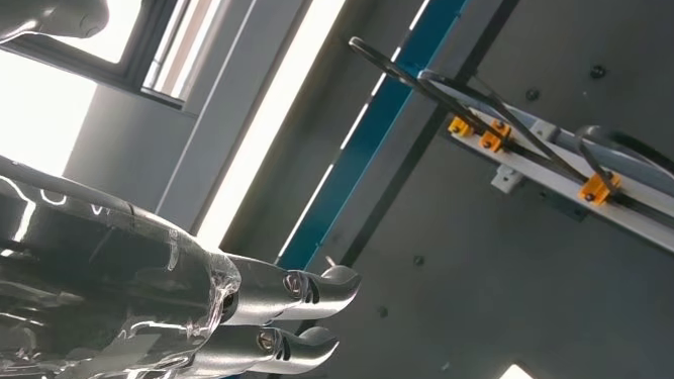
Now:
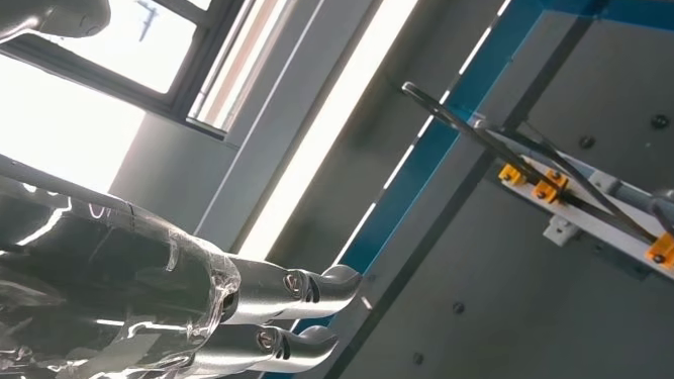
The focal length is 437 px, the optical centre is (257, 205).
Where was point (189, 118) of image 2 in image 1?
[145, 88]
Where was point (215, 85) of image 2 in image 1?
[170, 53]
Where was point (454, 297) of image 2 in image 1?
[414, 251]
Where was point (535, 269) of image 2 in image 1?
[487, 219]
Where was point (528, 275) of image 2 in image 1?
[481, 225]
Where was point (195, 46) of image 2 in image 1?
[145, 13]
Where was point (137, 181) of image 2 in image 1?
[95, 156]
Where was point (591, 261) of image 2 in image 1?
[537, 207]
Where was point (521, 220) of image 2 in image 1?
[471, 172]
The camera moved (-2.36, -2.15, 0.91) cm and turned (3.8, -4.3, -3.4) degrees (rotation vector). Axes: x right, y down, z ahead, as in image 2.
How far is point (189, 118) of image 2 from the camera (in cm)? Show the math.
Match in image 1: (145, 88)
Lens distortion: small
Corrected for the turn = (145, 88) rotated by (-3.8, 4.3, 3.4) degrees = (187, 115)
Parallax in y = 115 − 118 = -3 px, too small to triangulate
Depth by eye ≈ 270.3 cm
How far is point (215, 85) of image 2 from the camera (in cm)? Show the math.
Match in image 1: (170, 53)
Lens distortion: small
Corrected for the turn = (170, 53) rotated by (-3.8, 4.3, 3.4) degrees = (213, 83)
Parallax in x = 213 − 215 = -2 px, too small to triangulate
Depth by eye ≈ 273.0 cm
